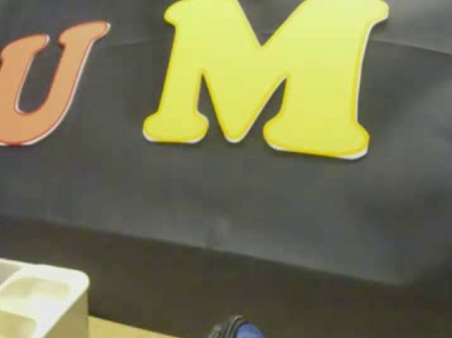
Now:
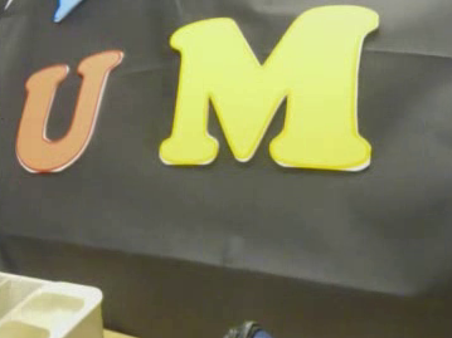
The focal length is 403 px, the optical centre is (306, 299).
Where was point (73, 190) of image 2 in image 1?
[45, 164]
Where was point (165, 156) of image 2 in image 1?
[149, 132]
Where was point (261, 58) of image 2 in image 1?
[261, 38]
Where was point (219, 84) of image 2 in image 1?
[214, 62]
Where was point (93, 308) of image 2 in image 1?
[80, 295]
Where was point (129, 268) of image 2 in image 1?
[103, 247]
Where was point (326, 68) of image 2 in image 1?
[330, 54]
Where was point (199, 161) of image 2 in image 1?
[186, 139]
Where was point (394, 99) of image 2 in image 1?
[396, 91]
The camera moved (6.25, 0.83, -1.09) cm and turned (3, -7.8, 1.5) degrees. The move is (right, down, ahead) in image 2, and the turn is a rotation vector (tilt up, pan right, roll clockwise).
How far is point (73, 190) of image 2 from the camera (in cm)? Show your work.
Same point in image 1: (45, 164)
Lens distortion: too large to triangulate
Depth ≈ 70.9 cm
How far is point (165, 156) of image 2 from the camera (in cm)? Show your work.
Same point in image 1: (149, 132)
Lens distortion: too large to triangulate
Depth ≈ 64.5 cm
